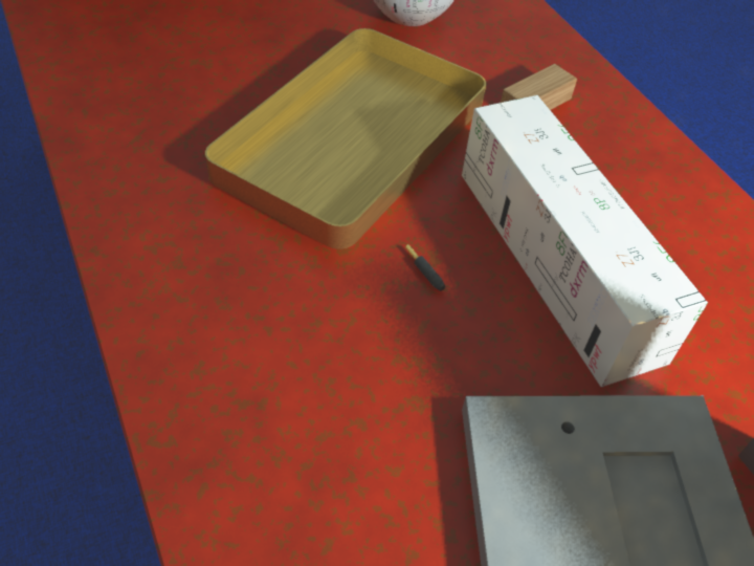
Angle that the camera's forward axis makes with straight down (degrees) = 40
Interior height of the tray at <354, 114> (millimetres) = 26
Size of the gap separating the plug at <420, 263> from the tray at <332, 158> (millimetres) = 39
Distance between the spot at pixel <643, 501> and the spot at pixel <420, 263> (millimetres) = 249
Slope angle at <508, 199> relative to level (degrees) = 90
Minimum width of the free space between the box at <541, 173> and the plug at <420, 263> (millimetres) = 72
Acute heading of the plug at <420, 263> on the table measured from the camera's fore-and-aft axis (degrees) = 36
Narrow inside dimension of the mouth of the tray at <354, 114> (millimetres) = 155
